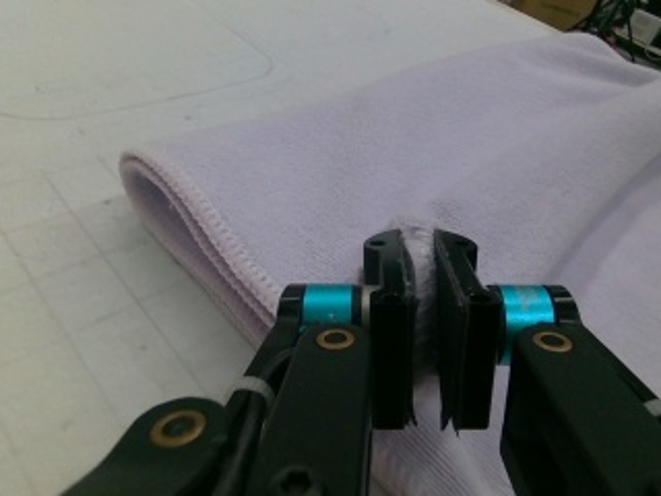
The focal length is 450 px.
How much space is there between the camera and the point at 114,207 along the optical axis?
0.169m

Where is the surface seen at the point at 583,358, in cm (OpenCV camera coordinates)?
(3.7, 1.6, 6.2)

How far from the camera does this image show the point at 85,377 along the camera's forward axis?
0.405 feet

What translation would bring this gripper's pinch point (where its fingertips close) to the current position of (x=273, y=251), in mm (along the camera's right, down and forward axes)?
(-36, -7, 16)

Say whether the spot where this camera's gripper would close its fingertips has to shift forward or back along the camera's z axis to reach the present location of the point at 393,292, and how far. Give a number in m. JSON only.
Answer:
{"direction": "back", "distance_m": 0.033}

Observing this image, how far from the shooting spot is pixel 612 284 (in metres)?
0.179

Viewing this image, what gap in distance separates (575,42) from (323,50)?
19.3 centimetres

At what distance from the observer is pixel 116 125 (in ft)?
0.669

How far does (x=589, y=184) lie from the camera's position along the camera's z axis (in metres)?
0.185

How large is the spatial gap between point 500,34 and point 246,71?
0.270 metres

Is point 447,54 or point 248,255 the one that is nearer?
point 248,255

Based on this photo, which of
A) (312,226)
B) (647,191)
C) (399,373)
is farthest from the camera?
(647,191)

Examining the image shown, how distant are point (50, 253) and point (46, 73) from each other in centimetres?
12.0

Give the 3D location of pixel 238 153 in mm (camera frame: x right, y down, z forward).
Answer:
(-33, -34, 168)

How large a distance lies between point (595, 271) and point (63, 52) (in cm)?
27.8

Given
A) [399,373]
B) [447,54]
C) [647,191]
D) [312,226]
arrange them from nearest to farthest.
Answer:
[399,373], [312,226], [647,191], [447,54]

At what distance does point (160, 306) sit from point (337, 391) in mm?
100

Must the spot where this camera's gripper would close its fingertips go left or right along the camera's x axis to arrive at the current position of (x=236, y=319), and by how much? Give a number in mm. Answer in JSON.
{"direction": "left", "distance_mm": 47}

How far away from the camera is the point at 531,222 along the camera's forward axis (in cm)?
16.3

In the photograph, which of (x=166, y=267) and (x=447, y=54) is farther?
(x=447, y=54)

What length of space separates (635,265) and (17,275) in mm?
236

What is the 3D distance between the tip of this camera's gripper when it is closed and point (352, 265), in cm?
2.8

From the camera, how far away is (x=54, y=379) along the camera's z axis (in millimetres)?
122

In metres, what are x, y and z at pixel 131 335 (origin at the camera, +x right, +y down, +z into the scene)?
(-0.057, 0.025, 0.134)

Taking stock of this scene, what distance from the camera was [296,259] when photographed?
0.422 ft

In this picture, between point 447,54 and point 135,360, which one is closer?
point 135,360

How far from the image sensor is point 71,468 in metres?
0.108
